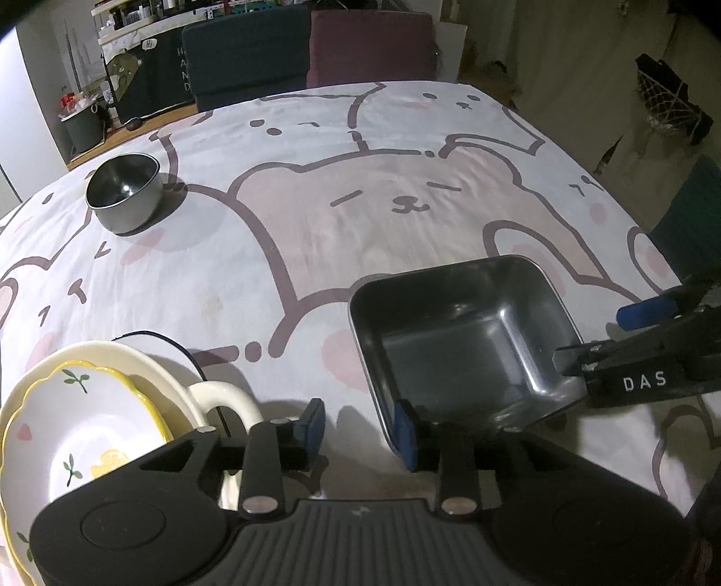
(1) Which lies at the greater depth: the spot at pixel [244, 167] or the spot at pixel [272, 308]?
Solution: spot at pixel [244, 167]
(2) Which is further into the scene, the spot at pixel [583, 87] or the spot at pixel [280, 162]?
Solution: spot at pixel [583, 87]
(3) If you measured straight from the spot at pixel [515, 384] to the spot at pixel [244, 167] with a ruler, what would you get in millimetres?
Solution: 332
(4) Is the spot at pixel [515, 384] out past 480 millimeters from the camera? Return a boolean.
Solution: false
(5) I want to know how far the spot at pixel [115, 374] is from the camera. Measure in millimetres.
Solution: 137
(6) Tell me the distance between the camera and the spot at pixel [592, 89]. Measure in millimetres.
Solution: 1462
